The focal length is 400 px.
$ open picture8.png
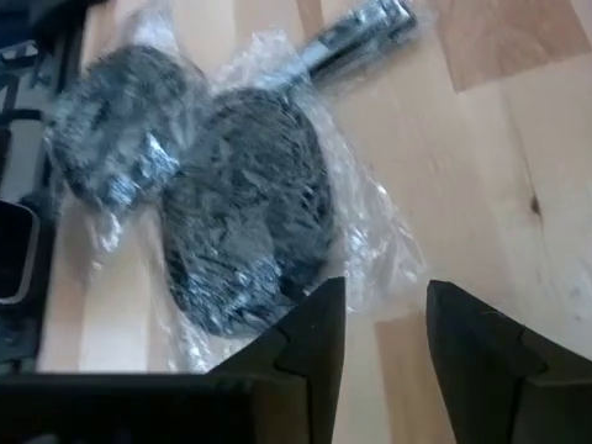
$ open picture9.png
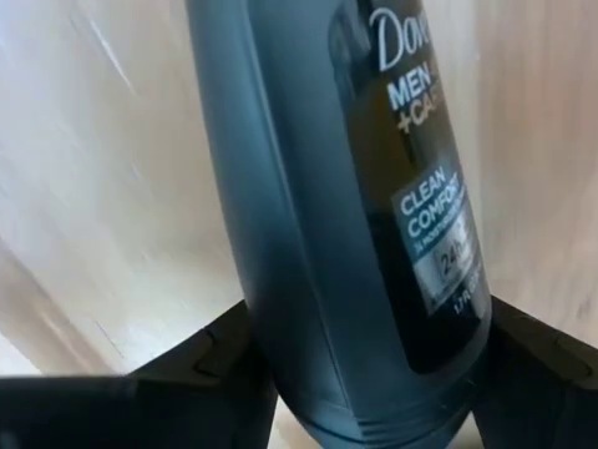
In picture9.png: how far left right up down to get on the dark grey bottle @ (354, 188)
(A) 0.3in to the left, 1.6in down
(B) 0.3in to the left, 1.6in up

B

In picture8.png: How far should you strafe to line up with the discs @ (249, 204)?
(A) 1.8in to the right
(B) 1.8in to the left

B

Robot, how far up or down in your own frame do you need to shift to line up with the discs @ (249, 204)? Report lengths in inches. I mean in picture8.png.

0.5in up

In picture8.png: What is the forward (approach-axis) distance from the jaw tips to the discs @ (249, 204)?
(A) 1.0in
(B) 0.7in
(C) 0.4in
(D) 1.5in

D

